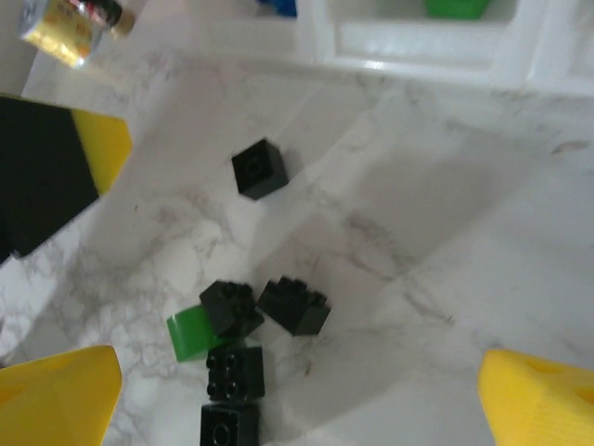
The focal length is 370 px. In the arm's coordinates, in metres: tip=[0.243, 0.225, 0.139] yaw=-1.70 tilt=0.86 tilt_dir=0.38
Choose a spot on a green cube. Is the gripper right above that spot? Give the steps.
Green cube: pixel (190, 330)
Spot straight below the gripper: (415, 350)
Offset right in the image ≈ -0.141 m
Offset up in the image ≈ 0.011 m
Image right, in the arm's axes = (cos(yaw), sin(yaw)) = (cos(-1.70), sin(-1.70)) = (-0.129, -0.992)
Image up, in the arm's axes = (-sin(yaw), cos(yaw)) = (0.992, -0.129)
Move = offset right × image right + offset up × image up = -0.141 × (-0.129, -0.992) + 0.011 × (0.992, -0.129) = (0.029, 0.138) m
New position = tip + move = (0.243, 0.225) + (0.029, 0.138) = (0.272, 0.363) m
Length of the move = √(0.029² + 0.138²) = 0.141 m
Lined up (within 0.02 m)? 0.141 ≥ 0.02, so no
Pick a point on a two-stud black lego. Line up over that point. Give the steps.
Two-stud black lego: pixel (298, 308)
Spot straight below the gripper: (415, 350)
Offset right in the image ≈ -0.054 m
Offset up in the image ≈ 0.022 m
Image right, in the arm's axes = (cos(yaw), sin(yaw)) = (cos(-1.70), sin(-1.70)) = (-0.129, -0.992)
Image up, in the arm's axes = (-sin(yaw), cos(yaw)) = (0.992, -0.129)
Move = offset right × image right + offset up × image up = -0.054 × (-0.129, -0.992) + 0.022 × (0.992, -0.129) = (0.029, 0.051) m
New position = tip + move = (0.243, 0.225) + (0.029, 0.051) = (0.272, 0.276) m
Length of the move = √(0.029² + 0.051²) = 0.059 m
Already lined up (within 0.02 m)? 0.059 ≥ 0.02, so no
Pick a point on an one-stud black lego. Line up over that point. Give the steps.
One-stud black lego: pixel (261, 172)
Spot straight below the gripper: (415, 350)
Offset right in the image ≈ -0.088 m
Offset up in the image ≈ 0.116 m
Image right, in the arm's axes = (cos(yaw), sin(yaw)) = (cos(-1.70), sin(-1.70)) = (-0.129, -0.992)
Image up, in the arm's axes = (-sin(yaw), cos(yaw)) = (0.992, -0.129)
Move = offset right × image right + offset up × image up = -0.088 × (-0.129, -0.992) + 0.116 × (0.992, -0.129) = (0.126, 0.072) m
New position = tip + move = (0.243, 0.225) + (0.126, 0.072) = (0.369, 0.297) m
Length of the move = √(0.126² + 0.072²) = 0.145 m
Already lined up (within 0.02 m)? 0.145 ≥ 0.02, so no
